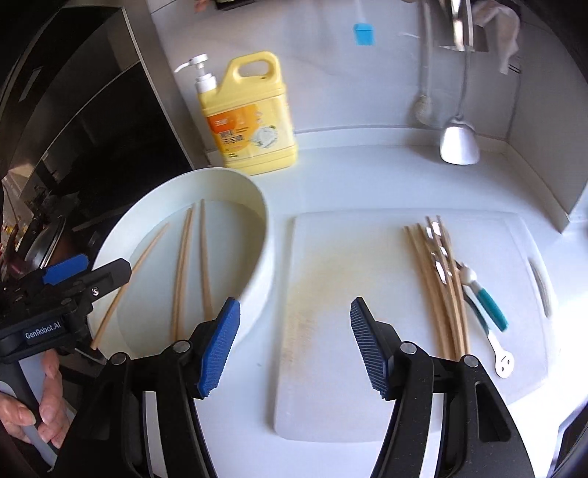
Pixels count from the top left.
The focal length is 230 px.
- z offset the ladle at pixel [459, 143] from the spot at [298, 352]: 9.8 cm.
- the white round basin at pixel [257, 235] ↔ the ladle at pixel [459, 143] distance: 40.1 cm.
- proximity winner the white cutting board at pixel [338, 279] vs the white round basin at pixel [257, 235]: The white cutting board.
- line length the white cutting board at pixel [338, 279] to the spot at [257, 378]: 13.8 cm.
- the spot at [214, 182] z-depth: 31.8 cm.
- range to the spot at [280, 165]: 39.2 cm.
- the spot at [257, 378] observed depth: 20.5 cm.
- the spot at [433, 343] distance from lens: 18.1 cm.
